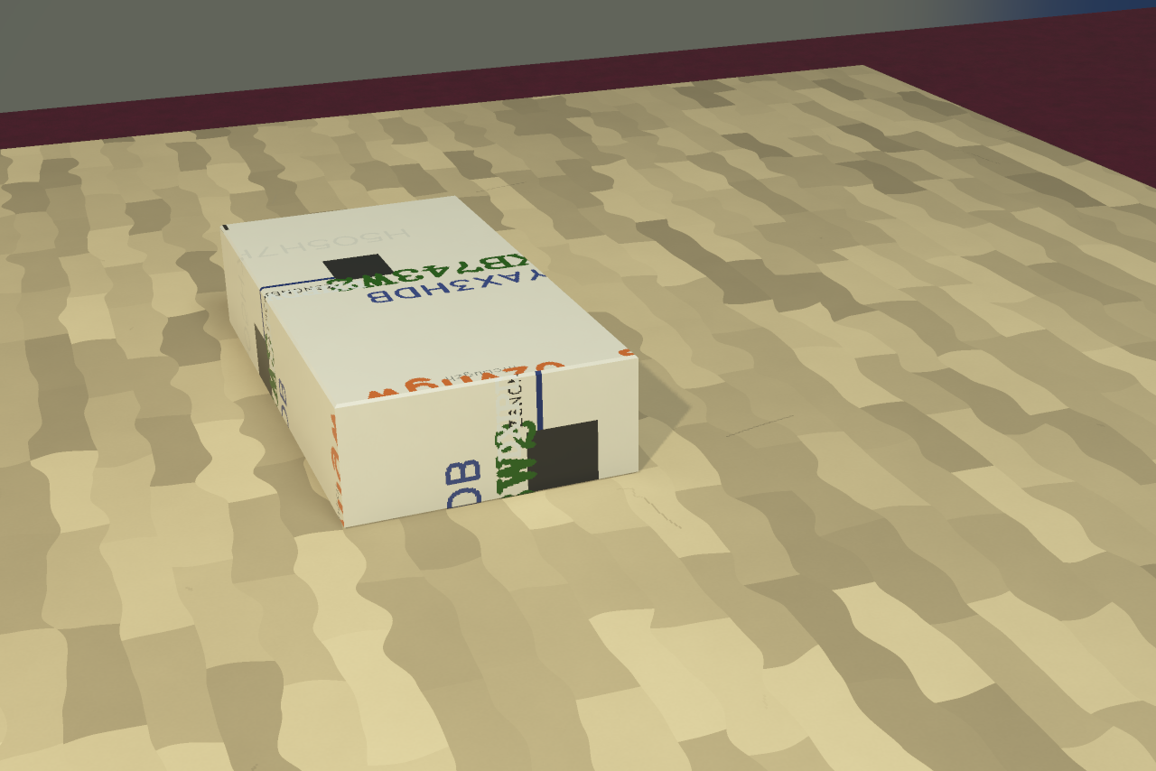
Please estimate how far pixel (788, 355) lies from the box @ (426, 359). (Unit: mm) 150
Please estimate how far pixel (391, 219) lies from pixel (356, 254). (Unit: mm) 38
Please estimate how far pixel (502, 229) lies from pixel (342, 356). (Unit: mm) 234
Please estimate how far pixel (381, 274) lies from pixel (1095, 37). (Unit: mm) 5430
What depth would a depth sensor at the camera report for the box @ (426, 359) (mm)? 466
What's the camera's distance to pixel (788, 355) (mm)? 562
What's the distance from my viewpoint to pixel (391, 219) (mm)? 585
